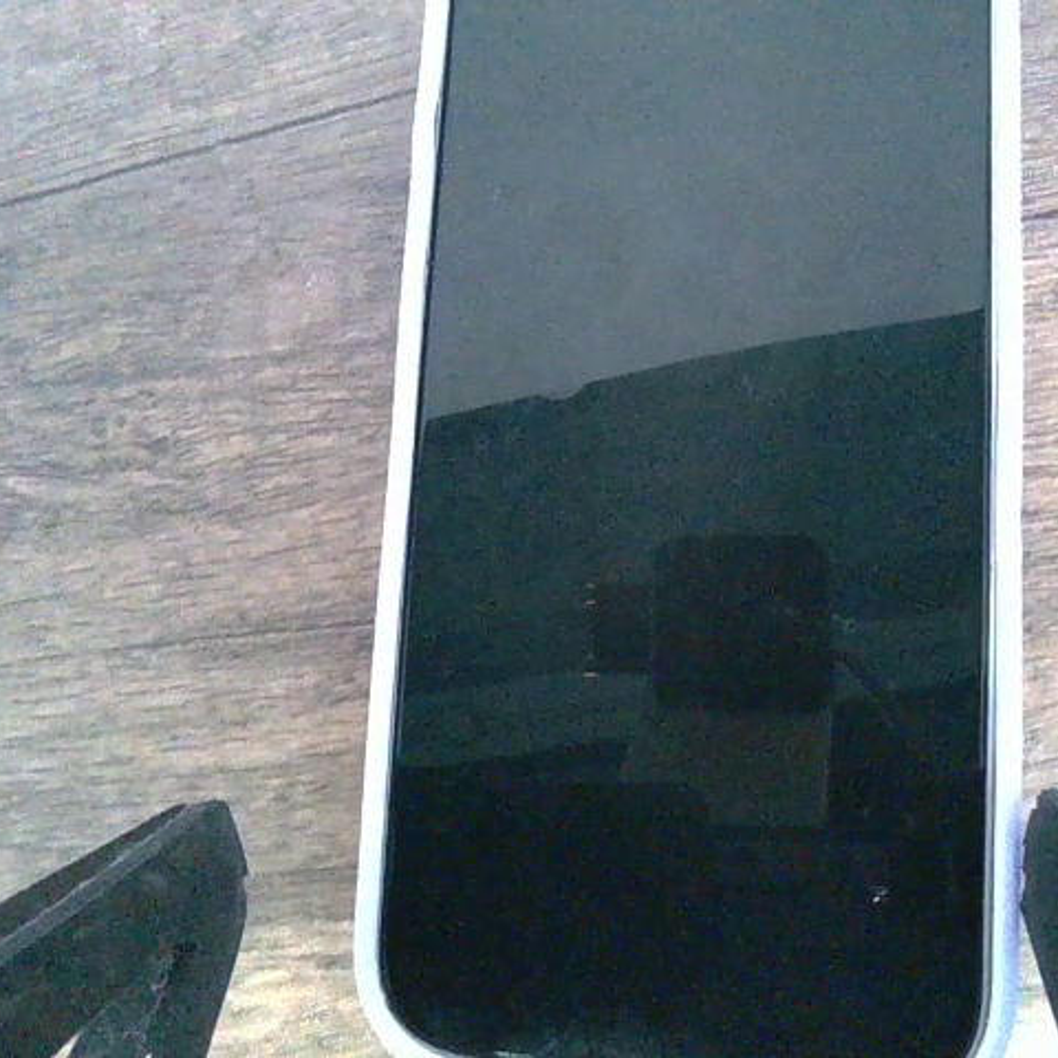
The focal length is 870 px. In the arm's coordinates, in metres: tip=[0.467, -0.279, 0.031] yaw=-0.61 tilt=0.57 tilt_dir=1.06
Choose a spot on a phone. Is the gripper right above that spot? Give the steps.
Phone: pixel (693, 783)
Where the gripper would land: (635, 838)
Error right in the picture ≈ 0.007 m
Error up in the picture ≈ 0.006 m
Picture right, in the arm's axes = (cos(yaw), sin(yaw)) = (cos(-0.61), sin(-0.61)) = (0.820, -0.573)
Picture up, in the arm's axes = (-sin(yaw), cos(yaw)) = (0.573, 0.820)
Move = error right × picture right + error up × picture up = 0.007 × (0.820, -0.573) + 0.006 × (0.573, 0.820) = (0.009, 0.001) m
New position = tip + move = (0.467, -0.279) + (0.009, 0.001) = (0.476, -0.278) m
Length of the move = √(0.009² + 0.001²) = 0.009 m
Lined up (within 0.02 m)? 0.009 < 0.02, so yes
